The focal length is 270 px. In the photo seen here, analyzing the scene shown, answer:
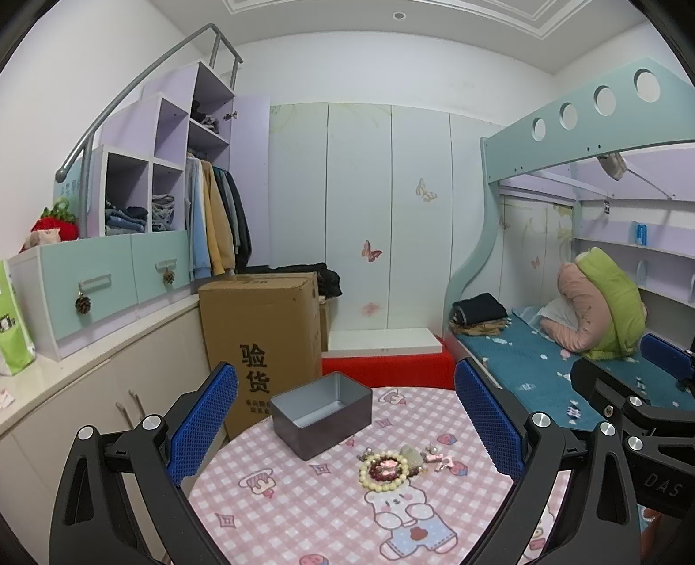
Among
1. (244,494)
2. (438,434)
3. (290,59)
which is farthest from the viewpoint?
(290,59)

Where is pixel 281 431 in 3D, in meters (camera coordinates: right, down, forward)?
(-0.100, 0.228, 0.367)

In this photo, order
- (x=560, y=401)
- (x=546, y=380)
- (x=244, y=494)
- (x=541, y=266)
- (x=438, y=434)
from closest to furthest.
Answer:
(x=244, y=494)
(x=438, y=434)
(x=560, y=401)
(x=546, y=380)
(x=541, y=266)

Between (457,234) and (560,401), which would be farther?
(457,234)

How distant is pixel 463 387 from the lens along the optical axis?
10.0 cm

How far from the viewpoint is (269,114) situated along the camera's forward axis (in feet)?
4.66

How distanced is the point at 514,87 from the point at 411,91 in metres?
0.92

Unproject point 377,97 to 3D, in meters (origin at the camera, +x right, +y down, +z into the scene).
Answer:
(0.201, -1.204, 1.478)

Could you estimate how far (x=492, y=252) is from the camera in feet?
5.40

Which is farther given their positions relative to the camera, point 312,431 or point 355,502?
point 312,431

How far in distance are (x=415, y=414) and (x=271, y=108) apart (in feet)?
6.01

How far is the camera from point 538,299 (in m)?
1.70

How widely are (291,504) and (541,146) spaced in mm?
1490

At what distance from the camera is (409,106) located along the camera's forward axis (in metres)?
1.49

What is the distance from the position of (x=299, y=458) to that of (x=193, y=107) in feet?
5.12

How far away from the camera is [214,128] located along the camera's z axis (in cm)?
128.2

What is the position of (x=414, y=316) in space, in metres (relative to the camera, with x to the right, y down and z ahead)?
(0.437, 0.218, 1.730)

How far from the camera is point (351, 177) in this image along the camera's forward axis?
1.57 m

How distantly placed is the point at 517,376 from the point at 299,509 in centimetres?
109.3

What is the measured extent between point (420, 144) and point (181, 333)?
165.2cm

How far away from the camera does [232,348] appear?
994 mm

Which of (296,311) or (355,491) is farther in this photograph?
(296,311)

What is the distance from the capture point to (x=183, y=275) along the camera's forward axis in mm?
1016
